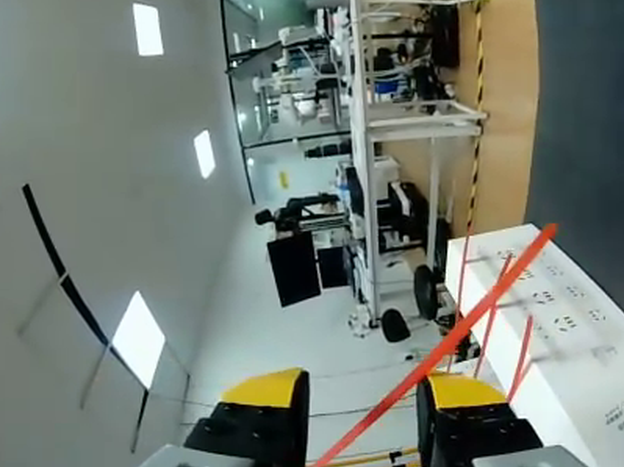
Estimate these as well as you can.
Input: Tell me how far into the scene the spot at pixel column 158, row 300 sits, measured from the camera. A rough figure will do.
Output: Depth: 287cm.
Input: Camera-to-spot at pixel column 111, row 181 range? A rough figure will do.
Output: Around 232cm.
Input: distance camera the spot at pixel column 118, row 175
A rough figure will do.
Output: I'd say 241cm.
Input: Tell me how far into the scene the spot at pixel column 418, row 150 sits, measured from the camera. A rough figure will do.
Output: 309cm.
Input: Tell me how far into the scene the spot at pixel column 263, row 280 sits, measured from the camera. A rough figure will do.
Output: About 430cm.
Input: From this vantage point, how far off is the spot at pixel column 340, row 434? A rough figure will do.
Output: Maybe 227cm.
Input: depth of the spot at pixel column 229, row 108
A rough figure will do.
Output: Around 551cm.
